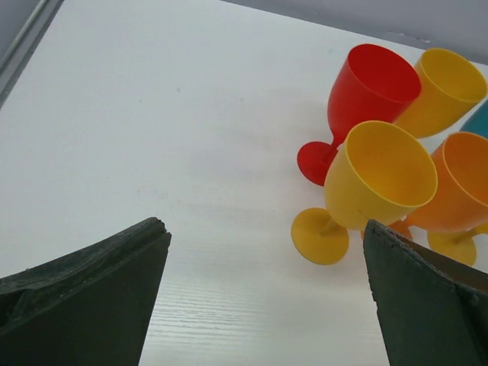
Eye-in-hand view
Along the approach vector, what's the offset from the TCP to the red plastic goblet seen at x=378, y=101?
Approx. 17.8 cm

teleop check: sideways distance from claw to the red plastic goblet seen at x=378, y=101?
Right: 10.1 cm

